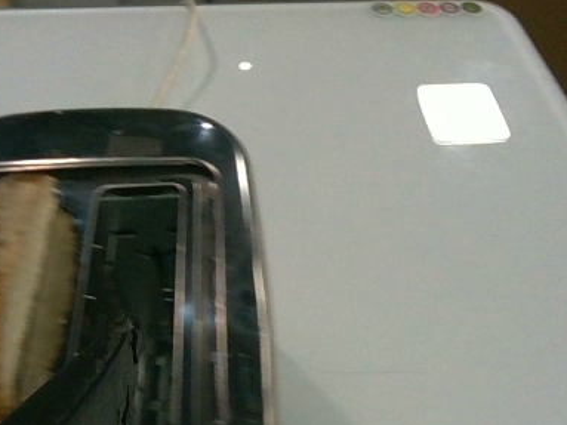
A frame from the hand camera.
Input: For the bread at (8, 289) and the toaster at (237, 274), which is farther from the camera? Use a full sentence.
Output: Comparing how far the bread at (8, 289) and the toaster at (237, 274) are from the camera, the farther is the toaster.
Input: For pixel (393, 344) and pixel (213, 185), which is farther from the camera? Use a full sentence.
Output: Comparing how far pixel (393, 344) and pixel (213, 185) are from the camera, the farther is pixel (393, 344).
Input: For pixel (228, 379) and pixel (370, 353), which is farther from the camera? Use a full sentence.
Output: Comparing how far pixel (228, 379) and pixel (370, 353) are from the camera, the farther is pixel (370, 353).
Input: For pixel (210, 89) and pixel (34, 268), which is farther from the camera? Use a full sentence.
Output: Comparing how far pixel (210, 89) and pixel (34, 268) are from the camera, the farther is pixel (210, 89).
Input: The toaster at (237, 274) from pixel (213, 185), distance? Use a full sentence.
Output: The Euclidean distance from the toaster at (237, 274) to pixel (213, 185) measures 1.9 inches.
